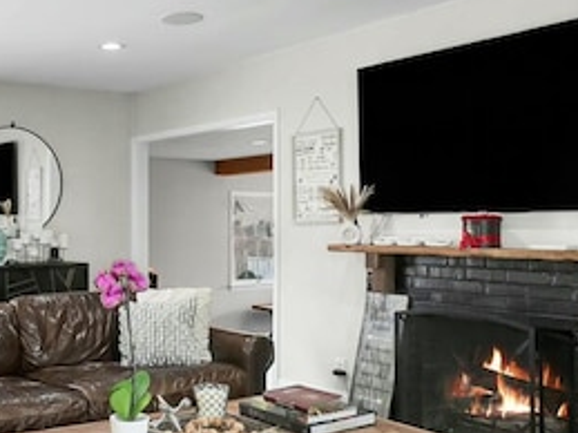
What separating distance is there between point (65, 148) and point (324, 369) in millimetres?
2880

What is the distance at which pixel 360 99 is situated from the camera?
452 cm

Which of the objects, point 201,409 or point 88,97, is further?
point 88,97

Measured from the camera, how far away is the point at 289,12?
13.6ft

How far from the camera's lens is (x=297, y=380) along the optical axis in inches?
191

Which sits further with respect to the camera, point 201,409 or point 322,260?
point 322,260

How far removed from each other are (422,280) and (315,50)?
64.7 inches

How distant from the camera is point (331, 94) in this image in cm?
473

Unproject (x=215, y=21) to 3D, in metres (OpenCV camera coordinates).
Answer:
(-0.44, -1.12, 4.23)

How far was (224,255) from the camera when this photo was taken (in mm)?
8530

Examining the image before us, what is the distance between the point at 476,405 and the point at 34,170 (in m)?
3.75

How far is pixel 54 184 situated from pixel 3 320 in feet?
7.50

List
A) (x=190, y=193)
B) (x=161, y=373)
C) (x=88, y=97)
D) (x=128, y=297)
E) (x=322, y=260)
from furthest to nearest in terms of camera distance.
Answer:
(x=190, y=193) > (x=88, y=97) > (x=322, y=260) > (x=161, y=373) > (x=128, y=297)

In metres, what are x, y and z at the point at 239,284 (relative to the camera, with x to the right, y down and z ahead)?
(-0.62, 0.83, 8.75)

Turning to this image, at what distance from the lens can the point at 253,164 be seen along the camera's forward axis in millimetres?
8434

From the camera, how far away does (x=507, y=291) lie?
391 cm

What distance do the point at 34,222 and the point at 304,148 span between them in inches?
93.2

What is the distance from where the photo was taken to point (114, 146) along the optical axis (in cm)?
624

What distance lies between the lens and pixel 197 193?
27.2 feet

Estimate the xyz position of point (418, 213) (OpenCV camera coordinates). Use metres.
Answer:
(0.69, -0.01, 4.29)

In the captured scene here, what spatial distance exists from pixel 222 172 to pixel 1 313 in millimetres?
4932

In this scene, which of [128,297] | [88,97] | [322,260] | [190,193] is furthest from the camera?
[190,193]

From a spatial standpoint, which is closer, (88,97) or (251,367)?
(251,367)
